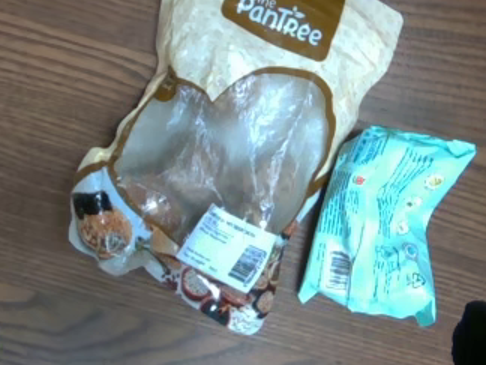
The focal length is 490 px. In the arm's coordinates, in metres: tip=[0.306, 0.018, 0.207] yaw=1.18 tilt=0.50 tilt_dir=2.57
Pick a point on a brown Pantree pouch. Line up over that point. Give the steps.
Brown Pantree pouch: at (194, 194)
Where the gripper would land: (187, 221)
Gap right in the image ≈ 0.003 m
Gap up in the image ≈ 0.015 m
Image right, in the arm's axes = (cos(yaw), sin(yaw)) = (cos(1.18), sin(1.18)) = (0.381, 0.925)
Image up, in the arm's axes = (-sin(yaw), cos(yaw)) = (-0.925, 0.381)
Move = gap right · image right + gap up · image up = 0.003 · (0.381, 0.925) + 0.015 · (-0.925, 0.381) = (-0.013, 0.008) m
New position = tip + move = (0.306, 0.018) + (-0.013, 0.008) = (0.293, 0.026) m
Length of the move = √((-0.013)² + 0.008²) = 0.015 m
Lined up to begin with (within 0.02 m)? 0.015 < 0.02, so yes
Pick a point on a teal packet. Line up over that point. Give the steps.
Teal packet: at (401, 168)
Where the gripper would land: (187, 221)
Gap right in the image ≈ 0.125 m
Gap up in the image ≈ 0.030 m
Image right, in the arm's axes = (cos(yaw), sin(yaw)) = (cos(1.18), sin(1.18)) = (0.381, 0.925)
Image up, in the arm's axes = (-sin(yaw), cos(yaw)) = (-0.925, 0.381)
Move = gap right · image right + gap up · image up = 0.125 · (0.381, 0.925) + 0.030 · (-0.925, 0.381) = (0.020, 0.127) m
New position = tip + move = (0.306, 0.018) + (0.020, 0.127) = (0.326, 0.145) m
Length of the move = √(0.020² + 0.127²) = 0.129 m
Lined up to begin with (within 0.02 m)? 0.129 ≥ 0.02, so no
